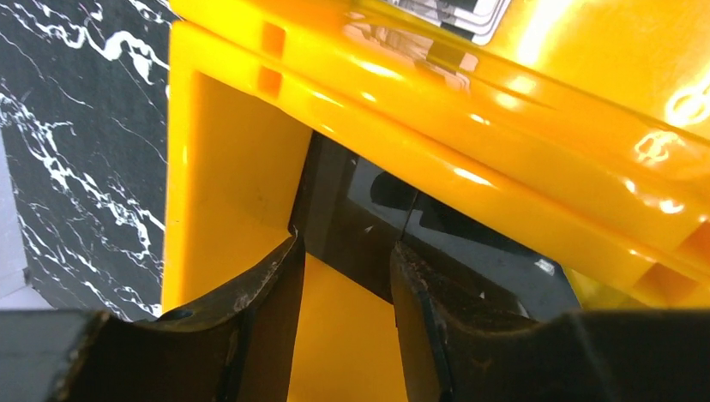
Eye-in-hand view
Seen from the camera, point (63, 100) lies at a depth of 28.1 centimeters.
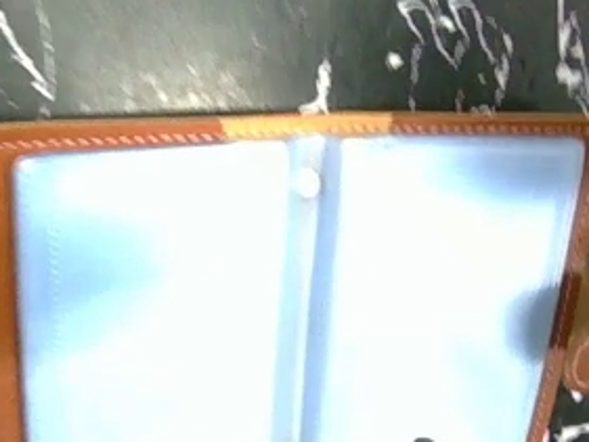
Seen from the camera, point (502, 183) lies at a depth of 22.9 centimeters.
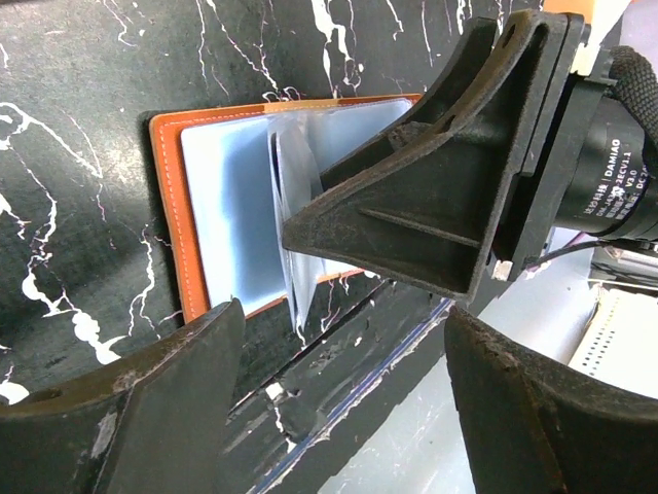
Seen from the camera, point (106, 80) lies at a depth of 16.4 centimeters.
